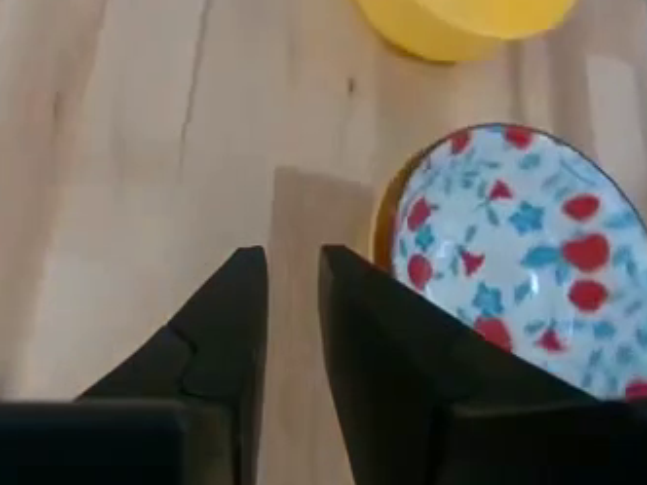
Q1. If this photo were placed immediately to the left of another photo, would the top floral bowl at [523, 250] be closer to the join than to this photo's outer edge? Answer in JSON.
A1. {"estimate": "yes"}

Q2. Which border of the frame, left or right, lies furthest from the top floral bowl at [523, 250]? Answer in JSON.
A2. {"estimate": "left"}

